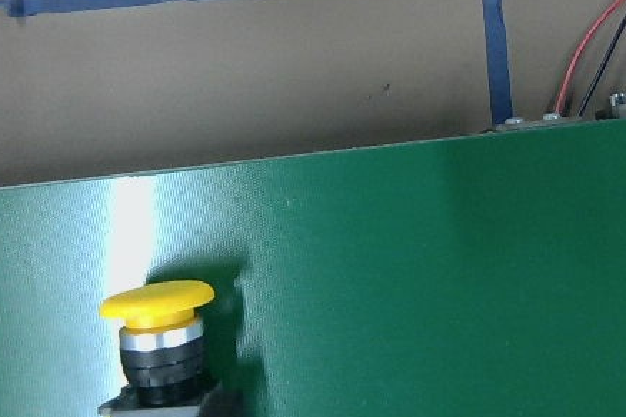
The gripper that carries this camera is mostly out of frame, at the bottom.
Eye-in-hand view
Camera distance of the yellow button?
Answer: 24.3cm
Give the lateral move that would center the gripper on the yellow button.
Answer: 9.9cm to the left
